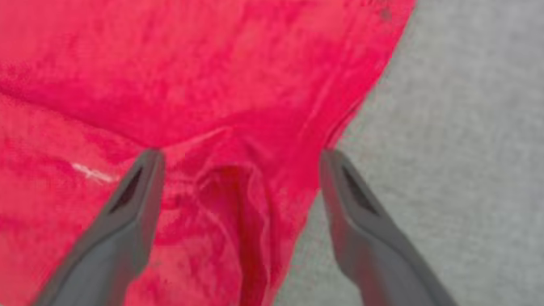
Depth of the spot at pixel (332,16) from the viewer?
Approx. 0.152 metres.
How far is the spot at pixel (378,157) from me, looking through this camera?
Approx. 0.152 metres.
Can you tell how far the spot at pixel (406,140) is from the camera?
Approx. 0.153 metres.
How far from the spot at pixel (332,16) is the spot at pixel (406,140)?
Approx. 0.055 metres.
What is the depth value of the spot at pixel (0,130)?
Approx. 0.148 metres.
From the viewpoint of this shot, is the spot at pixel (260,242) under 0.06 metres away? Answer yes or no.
No.
